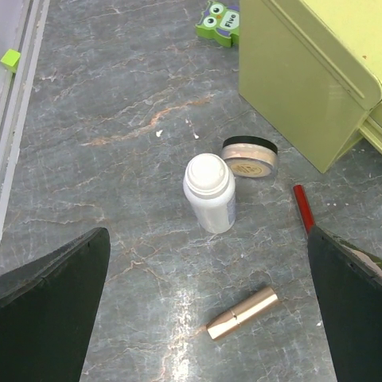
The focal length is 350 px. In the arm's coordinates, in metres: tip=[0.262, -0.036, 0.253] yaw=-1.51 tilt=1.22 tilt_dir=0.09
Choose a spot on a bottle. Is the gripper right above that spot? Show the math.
Bottle: at (209, 191)
Spot straight below the gripper: (224, 281)
Gap right in the picture ≈ -0.006 m
Gap up in the picture ≈ 0.054 m
Picture right, in the arm's axes = (cos(yaw), sin(yaw)) = (cos(-1.51), sin(-1.51)) = (0.061, -0.998)
Picture up, in the arm's axes = (-sin(yaw), cos(yaw)) = (0.998, 0.061)
Move = gap right × picture right + gap up × picture up = -0.006 × (0.061, -0.998) + 0.054 × (0.998, 0.061) = (0.054, 0.009) m
Target = tip + move = (0.262, -0.036) + (0.054, 0.009) = (0.316, -0.027) m
Length of the move = √(0.054² + 0.009²) = 0.055 m
Lined up (within 0.02 m)? 0.055 ≥ 0.02, so no
